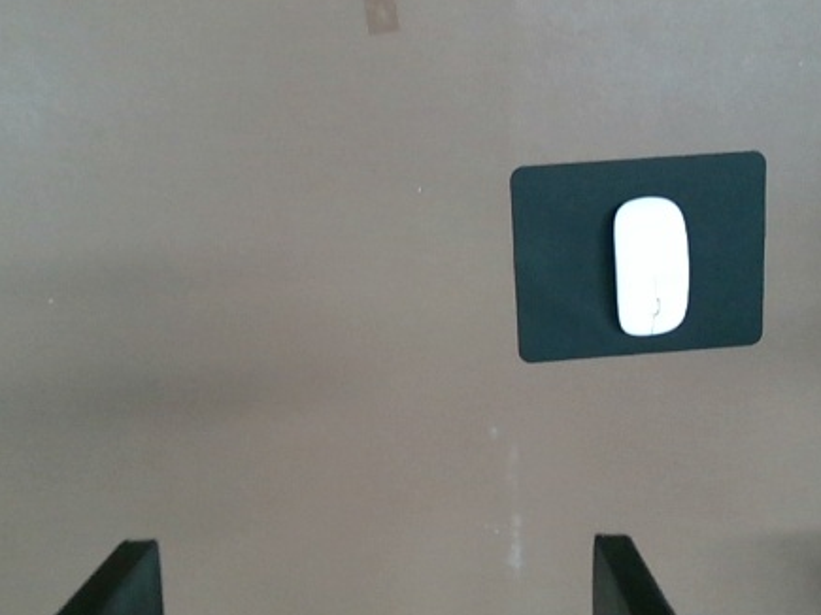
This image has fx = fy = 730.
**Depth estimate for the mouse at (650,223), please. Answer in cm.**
58.3 centimetres

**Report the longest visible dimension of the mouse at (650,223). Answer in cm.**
11.4 centimetres

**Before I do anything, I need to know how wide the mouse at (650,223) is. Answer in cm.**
5.9 centimetres

